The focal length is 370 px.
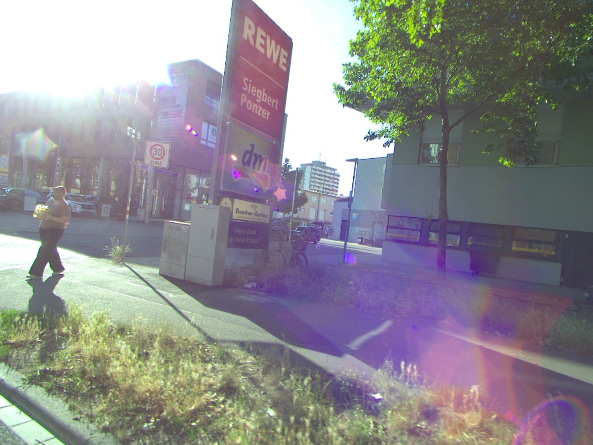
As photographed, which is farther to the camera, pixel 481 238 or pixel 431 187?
pixel 431 187

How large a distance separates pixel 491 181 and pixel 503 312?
12631 mm

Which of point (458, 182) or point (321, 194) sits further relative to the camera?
point (321, 194)

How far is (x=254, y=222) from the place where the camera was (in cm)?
914

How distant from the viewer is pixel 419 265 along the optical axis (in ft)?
62.9

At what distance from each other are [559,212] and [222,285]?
15938 mm

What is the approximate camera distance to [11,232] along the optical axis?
13.9 m

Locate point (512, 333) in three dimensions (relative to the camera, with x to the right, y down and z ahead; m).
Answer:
(3.33, 1.66, 5.59)

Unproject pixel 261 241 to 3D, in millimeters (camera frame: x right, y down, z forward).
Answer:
(-912, 475, 9407)

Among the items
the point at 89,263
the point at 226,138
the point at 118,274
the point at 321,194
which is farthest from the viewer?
the point at 321,194

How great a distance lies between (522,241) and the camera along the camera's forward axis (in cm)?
1688

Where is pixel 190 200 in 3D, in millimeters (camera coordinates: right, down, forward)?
(-10526, -2135, 36256)

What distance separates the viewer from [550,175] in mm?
16430

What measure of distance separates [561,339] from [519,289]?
30.7ft

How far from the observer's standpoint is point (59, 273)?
22.8ft

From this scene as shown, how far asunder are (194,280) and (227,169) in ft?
8.06

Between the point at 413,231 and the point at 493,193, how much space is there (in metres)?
4.15

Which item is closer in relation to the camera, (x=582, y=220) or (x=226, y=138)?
(x=226, y=138)

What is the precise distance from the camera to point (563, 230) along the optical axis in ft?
52.6

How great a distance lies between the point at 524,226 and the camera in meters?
16.8

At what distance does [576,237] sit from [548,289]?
3049 millimetres

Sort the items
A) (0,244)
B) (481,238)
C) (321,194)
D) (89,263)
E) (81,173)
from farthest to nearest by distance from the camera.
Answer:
(321,194) → (81,173) → (481,238) → (0,244) → (89,263)

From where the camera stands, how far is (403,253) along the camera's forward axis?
19.7 meters
